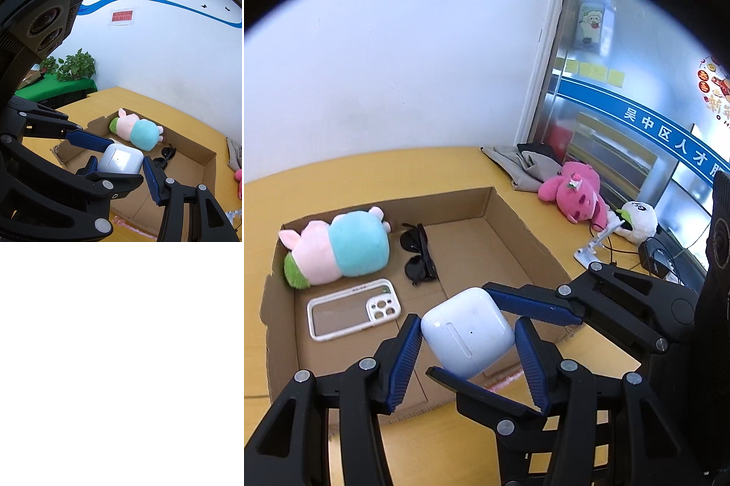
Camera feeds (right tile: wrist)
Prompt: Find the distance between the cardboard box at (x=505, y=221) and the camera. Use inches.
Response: Approximately 18.1 inches

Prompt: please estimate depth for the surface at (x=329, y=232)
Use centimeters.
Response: Approximately 26.9 centimeters

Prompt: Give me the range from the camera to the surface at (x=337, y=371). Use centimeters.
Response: Approximately 21.6 centimeters

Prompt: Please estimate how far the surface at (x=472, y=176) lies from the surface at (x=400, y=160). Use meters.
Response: Approximately 0.242 meters

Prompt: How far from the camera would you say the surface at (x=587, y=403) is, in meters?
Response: Approximately 0.054 meters

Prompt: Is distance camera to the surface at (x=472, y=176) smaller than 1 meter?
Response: Yes

